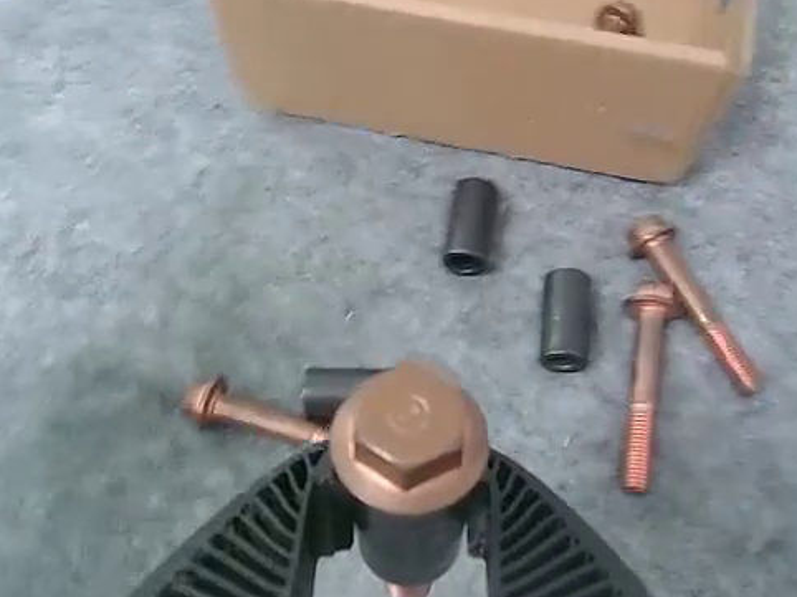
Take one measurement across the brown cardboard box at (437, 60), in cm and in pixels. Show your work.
True size ≈ 19.5 cm
Endpoints: (229, 60), (751, 60)
Size in pixels = 751 - 229 = 522 px
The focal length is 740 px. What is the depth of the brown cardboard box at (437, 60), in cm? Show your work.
Distance from the camera = focal length × true size / size in pixels = 740 × 19.5 / 522 = 27.6 cm
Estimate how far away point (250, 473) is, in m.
0.258
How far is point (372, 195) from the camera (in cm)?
30.4
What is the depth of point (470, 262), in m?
0.287
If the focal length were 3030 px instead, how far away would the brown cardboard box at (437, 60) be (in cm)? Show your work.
Distance from the camera = focal length × true size / size in pixels = 3030 × 19.5 / 522 = 113.2 cm
